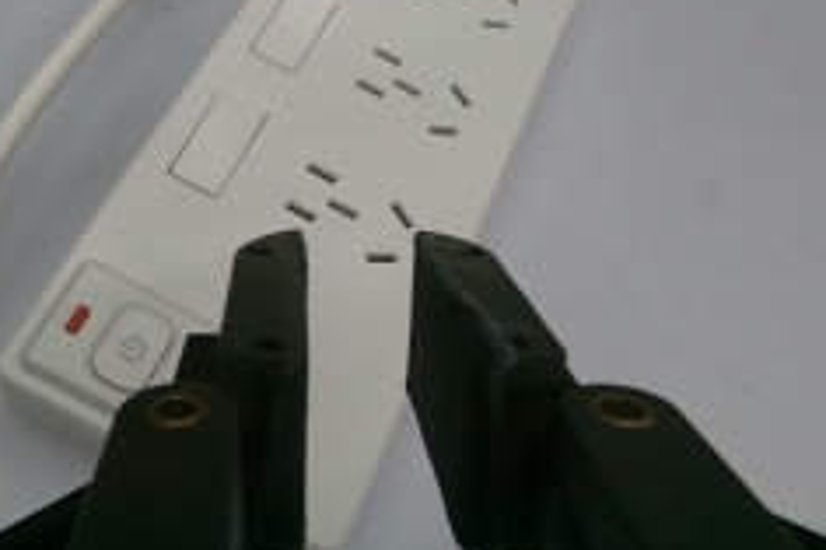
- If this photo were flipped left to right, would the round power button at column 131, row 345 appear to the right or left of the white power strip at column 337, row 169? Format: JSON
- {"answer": "right"}
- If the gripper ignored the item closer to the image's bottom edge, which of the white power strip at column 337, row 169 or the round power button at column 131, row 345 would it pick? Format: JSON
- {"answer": "the white power strip"}
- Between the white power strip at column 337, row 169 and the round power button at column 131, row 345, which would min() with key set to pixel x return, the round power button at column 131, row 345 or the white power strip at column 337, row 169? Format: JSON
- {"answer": "the round power button"}
